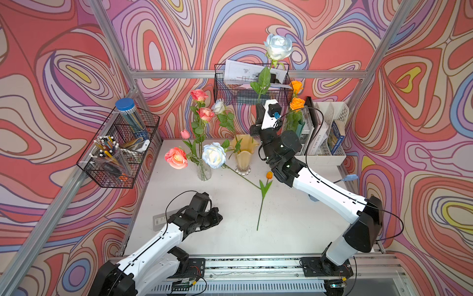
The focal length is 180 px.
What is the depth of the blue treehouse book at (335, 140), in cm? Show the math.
True span ≈ 16.0 cm
Endpoints: (331, 154), (339, 127)
Span in the image = √((339 − 331)² + (154 − 127)²) = 28 px
Distance from the camera = focal length × true span ÷ span in the image = 180 × 16.0 ÷ 28 = 102.9 cm
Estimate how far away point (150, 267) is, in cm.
47.0
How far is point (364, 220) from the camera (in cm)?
42.0
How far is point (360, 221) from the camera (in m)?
0.415
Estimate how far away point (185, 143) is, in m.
0.854
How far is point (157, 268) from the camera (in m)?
0.563
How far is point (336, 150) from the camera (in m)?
1.050
